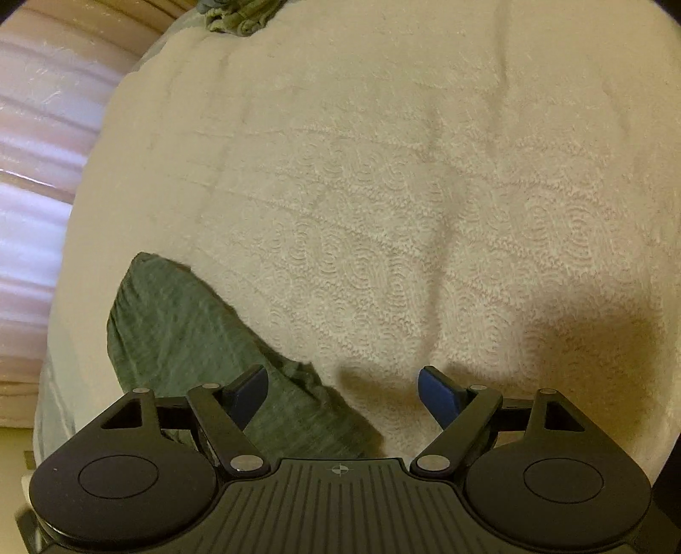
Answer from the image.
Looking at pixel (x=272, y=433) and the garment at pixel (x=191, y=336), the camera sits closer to pixel (x=272, y=433).
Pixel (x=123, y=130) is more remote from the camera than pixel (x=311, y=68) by 31.7 cm.
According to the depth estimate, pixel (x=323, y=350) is 21.7 cm from the camera.
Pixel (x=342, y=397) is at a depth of 20.4 cm.
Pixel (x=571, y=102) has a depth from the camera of 14.4 cm.
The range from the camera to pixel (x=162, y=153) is 42.4 cm.
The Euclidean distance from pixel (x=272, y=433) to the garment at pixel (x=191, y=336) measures 13.4 cm.
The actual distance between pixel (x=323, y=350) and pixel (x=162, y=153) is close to 43.8 cm.
